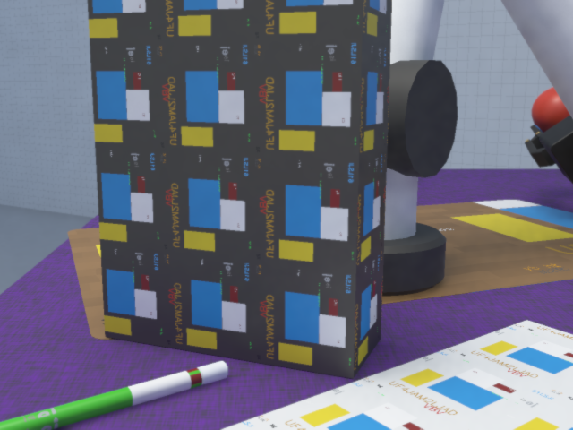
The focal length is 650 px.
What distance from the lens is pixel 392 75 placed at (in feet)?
1.40

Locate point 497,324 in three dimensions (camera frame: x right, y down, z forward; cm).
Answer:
(12.8, 6.6, 39.0)

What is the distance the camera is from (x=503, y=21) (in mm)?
2690

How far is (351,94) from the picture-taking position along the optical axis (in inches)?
11.45

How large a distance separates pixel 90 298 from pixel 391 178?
218mm

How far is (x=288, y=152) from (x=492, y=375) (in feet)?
0.49

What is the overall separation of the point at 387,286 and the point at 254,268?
0.466 feet

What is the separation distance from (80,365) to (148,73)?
15.2 centimetres

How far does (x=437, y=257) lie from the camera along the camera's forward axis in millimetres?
453

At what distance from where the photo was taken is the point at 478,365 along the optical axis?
33.2 centimetres

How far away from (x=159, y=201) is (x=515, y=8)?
325 millimetres

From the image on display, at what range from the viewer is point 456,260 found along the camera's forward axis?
0.54 metres

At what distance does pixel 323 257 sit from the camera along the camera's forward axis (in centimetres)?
31.0

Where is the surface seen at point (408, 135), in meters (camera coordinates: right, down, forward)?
(0.079, -0.051, 0.417)

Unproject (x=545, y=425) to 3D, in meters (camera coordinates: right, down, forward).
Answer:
(0.110, 0.089, 0.273)

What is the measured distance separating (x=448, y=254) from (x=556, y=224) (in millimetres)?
194

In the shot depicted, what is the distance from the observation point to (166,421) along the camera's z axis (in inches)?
10.94

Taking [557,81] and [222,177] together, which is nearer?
[222,177]

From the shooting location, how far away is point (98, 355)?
347 millimetres
